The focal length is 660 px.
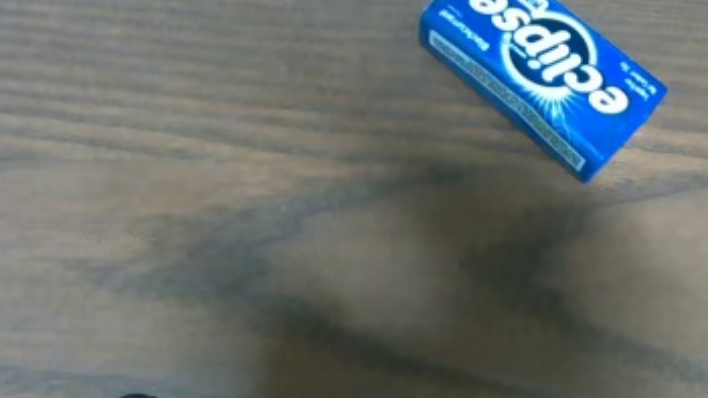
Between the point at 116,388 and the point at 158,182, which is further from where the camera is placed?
the point at 158,182

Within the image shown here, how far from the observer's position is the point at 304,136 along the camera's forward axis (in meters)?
0.225

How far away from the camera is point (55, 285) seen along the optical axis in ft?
0.701

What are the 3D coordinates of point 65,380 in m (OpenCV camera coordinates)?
(-0.081, 0.052, 0.203)

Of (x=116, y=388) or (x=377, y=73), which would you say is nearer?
(x=116, y=388)

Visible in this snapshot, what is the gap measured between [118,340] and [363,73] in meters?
0.114

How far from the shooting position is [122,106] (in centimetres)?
23.4

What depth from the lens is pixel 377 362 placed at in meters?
0.196

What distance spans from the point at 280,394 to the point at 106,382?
0.163 feet

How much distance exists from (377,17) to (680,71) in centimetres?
11.2

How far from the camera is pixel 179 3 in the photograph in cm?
24.8

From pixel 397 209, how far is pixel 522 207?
4.1cm

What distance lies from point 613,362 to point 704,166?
76 mm

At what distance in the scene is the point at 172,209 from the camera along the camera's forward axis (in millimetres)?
219

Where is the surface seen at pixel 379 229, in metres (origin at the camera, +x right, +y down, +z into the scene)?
(0.009, 0.010, 0.211)

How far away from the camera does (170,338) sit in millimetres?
205

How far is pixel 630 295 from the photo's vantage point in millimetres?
195

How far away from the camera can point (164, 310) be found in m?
0.208

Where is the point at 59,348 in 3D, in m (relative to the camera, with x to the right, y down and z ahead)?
(-0.084, 0.044, 0.207)

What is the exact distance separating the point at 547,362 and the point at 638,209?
0.060 m
